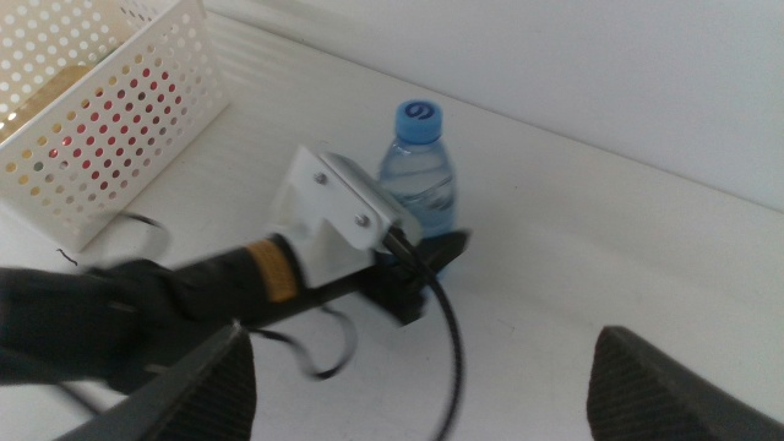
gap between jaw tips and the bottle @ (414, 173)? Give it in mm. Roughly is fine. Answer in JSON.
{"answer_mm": 249}
